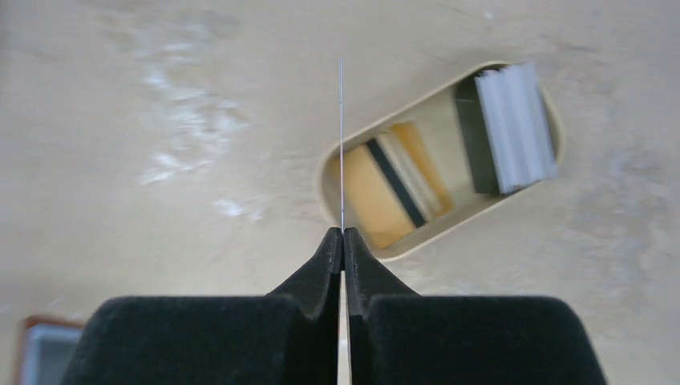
Estimate depth: the spot at (652, 122). Answer in centimeters.
=> ~30.0 centimetres.
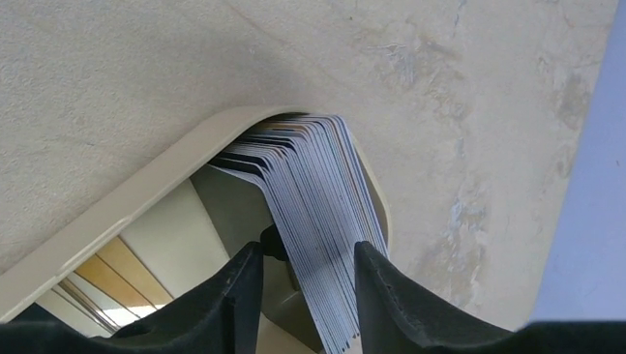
Estimate depth: the spot at (223, 78). Answer in centimeters.
=> ~17.8 centimetres.
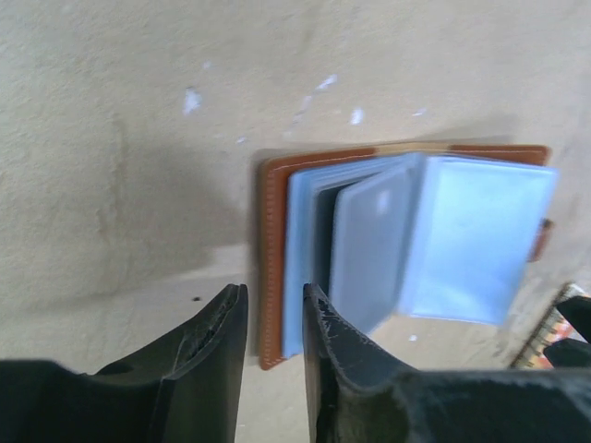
Estimate depth: the spot at (58, 322). Answer in centimeters.
=> ~13.8 centimetres.
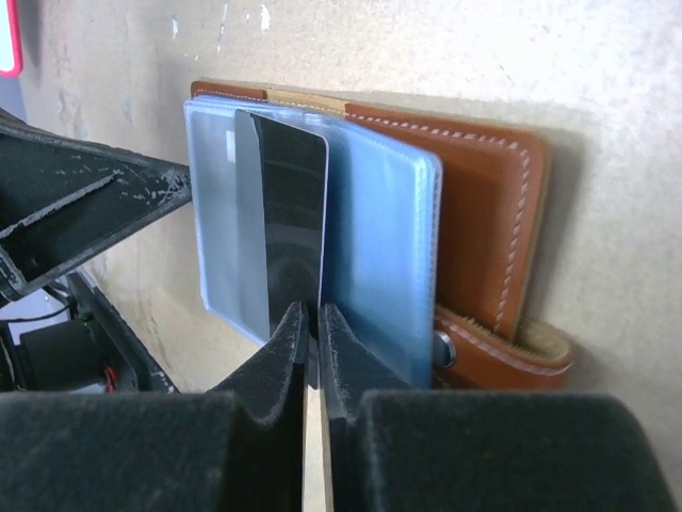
Estimate depth: the spot at (229, 160). Answer in centimeters.
=> ~16.3 centimetres.
